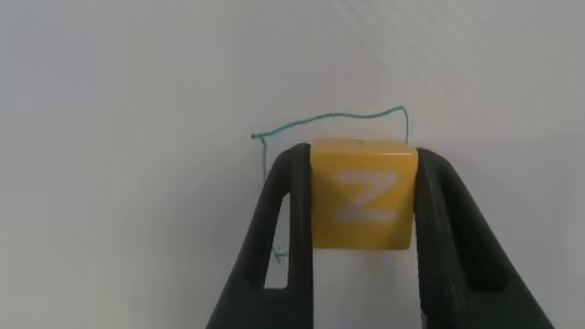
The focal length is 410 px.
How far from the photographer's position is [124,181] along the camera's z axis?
138mm

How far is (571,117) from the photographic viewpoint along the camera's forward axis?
12.8 cm

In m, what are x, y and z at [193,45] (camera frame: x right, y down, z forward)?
(-0.029, -0.035, 0.125)

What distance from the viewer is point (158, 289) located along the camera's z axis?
151 mm

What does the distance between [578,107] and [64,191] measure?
172mm

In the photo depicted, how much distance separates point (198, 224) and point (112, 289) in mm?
42

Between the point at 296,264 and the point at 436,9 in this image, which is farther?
the point at 436,9

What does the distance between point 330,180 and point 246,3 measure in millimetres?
57

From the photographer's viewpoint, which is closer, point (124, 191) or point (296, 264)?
point (296, 264)

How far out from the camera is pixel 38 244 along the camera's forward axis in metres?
0.146

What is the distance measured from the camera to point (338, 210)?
0.116 m

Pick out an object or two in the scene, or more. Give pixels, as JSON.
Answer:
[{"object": "green-drawn square", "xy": [332, 137]}]

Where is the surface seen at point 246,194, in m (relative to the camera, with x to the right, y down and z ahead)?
(-0.015, 0.010, 0.139)

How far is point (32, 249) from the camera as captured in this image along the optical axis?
14.6 centimetres

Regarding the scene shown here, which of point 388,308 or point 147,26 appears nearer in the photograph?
point 147,26

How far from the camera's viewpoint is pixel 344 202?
4.53 inches

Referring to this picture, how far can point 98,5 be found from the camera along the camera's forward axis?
0.122 metres

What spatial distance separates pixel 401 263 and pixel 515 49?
0.267 ft
